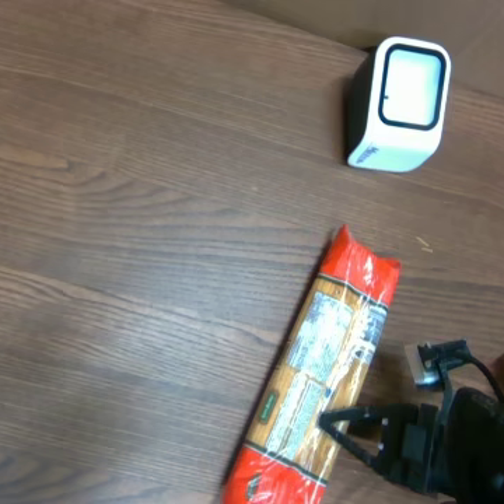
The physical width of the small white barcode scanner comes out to 10 cm.
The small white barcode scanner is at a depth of 47 cm.
